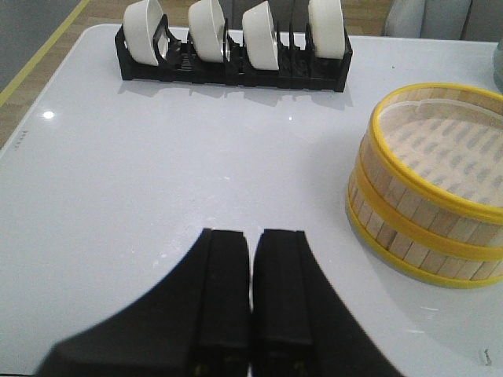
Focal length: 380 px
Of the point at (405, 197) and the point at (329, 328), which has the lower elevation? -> point at (405, 197)
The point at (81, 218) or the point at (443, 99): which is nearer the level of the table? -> point at (81, 218)
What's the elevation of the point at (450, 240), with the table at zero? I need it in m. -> 0.079
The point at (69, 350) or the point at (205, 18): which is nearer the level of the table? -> point at (205, 18)
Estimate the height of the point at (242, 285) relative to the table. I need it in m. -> 0.304
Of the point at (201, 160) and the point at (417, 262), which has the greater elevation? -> point at (417, 262)
